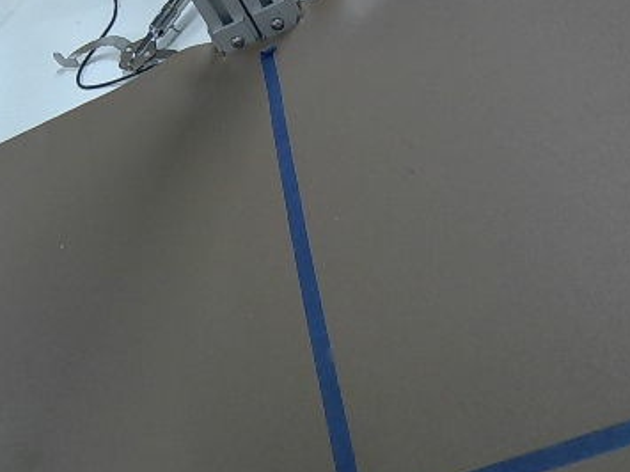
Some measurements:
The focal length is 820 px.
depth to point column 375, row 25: 22 in
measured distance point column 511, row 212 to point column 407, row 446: 5 in
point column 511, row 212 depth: 17 in
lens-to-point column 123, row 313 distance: 20 in
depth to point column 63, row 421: 18 in
